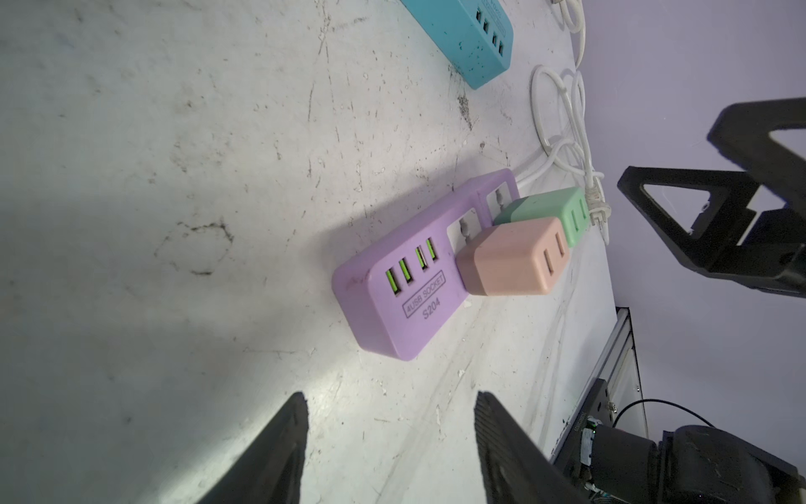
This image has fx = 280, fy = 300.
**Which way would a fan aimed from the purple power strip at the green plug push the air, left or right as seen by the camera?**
right

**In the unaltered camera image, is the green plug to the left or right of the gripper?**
right

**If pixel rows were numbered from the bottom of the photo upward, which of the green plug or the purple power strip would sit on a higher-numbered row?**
the green plug

